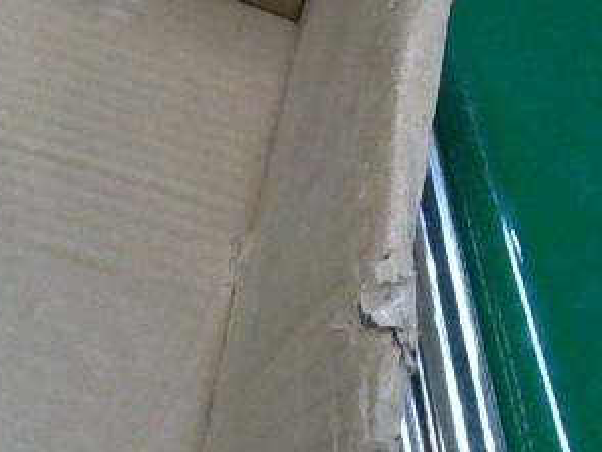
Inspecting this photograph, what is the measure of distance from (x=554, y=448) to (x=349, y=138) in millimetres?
226

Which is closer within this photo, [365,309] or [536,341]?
[365,309]

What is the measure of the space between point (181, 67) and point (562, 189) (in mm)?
195

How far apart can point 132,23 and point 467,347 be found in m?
0.210

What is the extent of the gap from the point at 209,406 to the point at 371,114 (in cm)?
17.3

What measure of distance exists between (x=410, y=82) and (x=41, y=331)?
20.0 cm

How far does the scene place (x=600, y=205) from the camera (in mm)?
411

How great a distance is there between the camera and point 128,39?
0.367 metres

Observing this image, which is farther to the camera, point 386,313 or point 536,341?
point 536,341

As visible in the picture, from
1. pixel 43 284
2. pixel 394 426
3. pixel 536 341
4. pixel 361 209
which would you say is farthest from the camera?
pixel 536 341

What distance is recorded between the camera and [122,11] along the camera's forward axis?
37.2 cm

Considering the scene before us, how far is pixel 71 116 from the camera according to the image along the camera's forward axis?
1.129 feet

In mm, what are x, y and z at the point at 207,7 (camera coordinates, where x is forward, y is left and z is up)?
(386, 45, 104)

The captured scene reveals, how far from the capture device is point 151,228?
333 mm

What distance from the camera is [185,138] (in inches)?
13.99

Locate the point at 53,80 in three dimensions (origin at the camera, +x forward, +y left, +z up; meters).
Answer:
(0.349, 0.108, 0.064)

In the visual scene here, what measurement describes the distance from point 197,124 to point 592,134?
20.7 centimetres

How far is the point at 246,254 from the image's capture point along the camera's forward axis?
0.336m

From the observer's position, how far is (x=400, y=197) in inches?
5.66

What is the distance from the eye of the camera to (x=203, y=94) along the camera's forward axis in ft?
1.205

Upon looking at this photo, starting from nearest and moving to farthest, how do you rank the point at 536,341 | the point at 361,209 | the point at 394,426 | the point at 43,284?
1. the point at 394,426
2. the point at 361,209
3. the point at 43,284
4. the point at 536,341

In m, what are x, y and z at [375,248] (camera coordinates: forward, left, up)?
(0.141, -0.013, -0.004)

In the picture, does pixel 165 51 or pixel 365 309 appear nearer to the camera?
pixel 365 309
